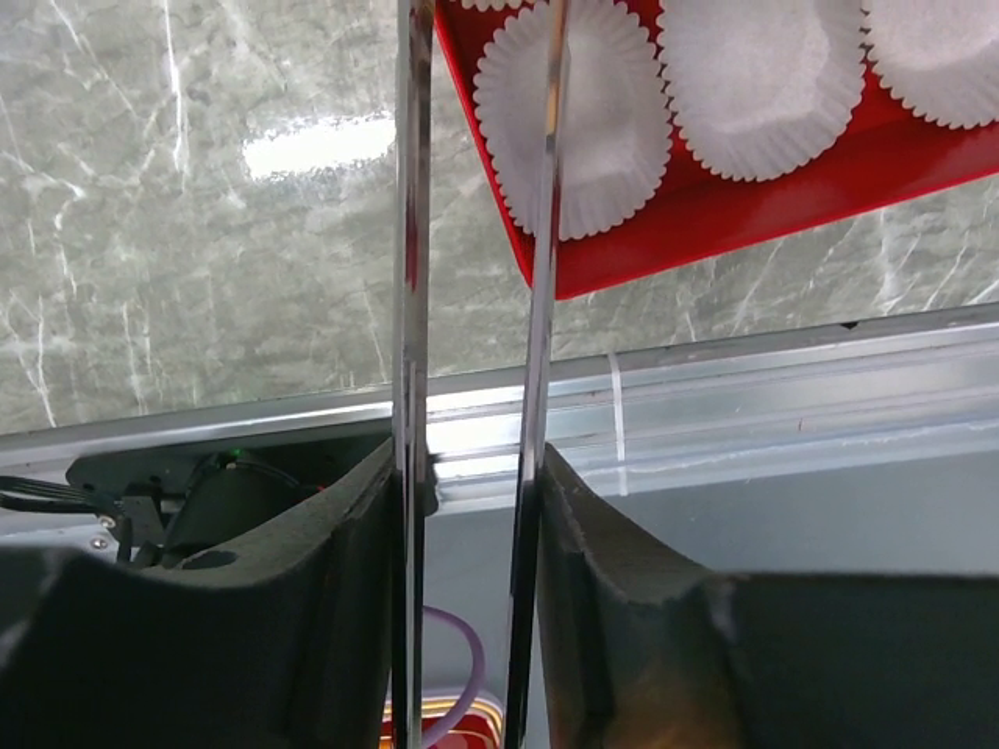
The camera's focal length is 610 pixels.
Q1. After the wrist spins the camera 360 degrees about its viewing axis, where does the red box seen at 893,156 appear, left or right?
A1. right

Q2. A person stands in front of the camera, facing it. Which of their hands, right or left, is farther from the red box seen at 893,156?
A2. right

